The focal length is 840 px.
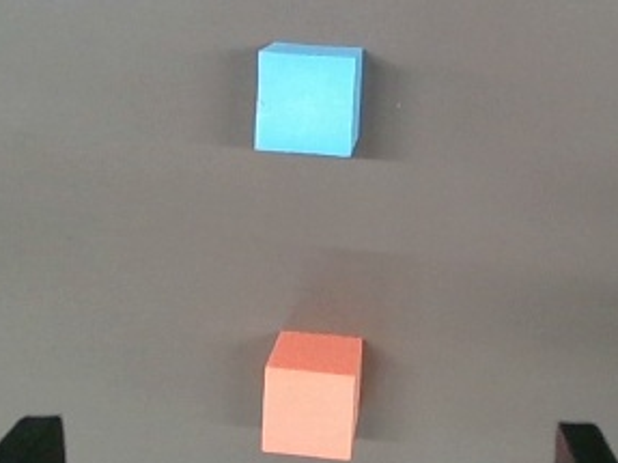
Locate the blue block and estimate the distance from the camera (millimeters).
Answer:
(309,97), 490 millimeters

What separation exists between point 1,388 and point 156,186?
0.205 metres

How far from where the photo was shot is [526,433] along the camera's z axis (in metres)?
0.615

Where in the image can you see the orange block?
(313, 393)

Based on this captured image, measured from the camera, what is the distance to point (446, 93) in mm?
542

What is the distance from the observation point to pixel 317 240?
0.588 meters

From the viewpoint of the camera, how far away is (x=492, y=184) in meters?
0.557

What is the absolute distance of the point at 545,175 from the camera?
1.806 feet

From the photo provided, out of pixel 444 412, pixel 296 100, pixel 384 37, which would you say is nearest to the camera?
pixel 296 100

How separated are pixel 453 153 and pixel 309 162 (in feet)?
0.322

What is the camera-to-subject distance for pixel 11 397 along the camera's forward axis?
66.0 cm

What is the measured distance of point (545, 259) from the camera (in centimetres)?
57.0

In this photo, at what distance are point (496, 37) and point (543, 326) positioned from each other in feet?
0.676

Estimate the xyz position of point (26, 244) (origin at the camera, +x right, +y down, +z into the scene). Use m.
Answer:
(-0.201, 0.008, 0.617)

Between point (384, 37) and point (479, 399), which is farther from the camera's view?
point (479, 399)

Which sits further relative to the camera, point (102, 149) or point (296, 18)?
point (102, 149)

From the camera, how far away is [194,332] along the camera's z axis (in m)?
0.623

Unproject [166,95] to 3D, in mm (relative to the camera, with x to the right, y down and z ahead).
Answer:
(-96, -93, 568)

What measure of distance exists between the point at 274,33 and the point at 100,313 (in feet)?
0.796
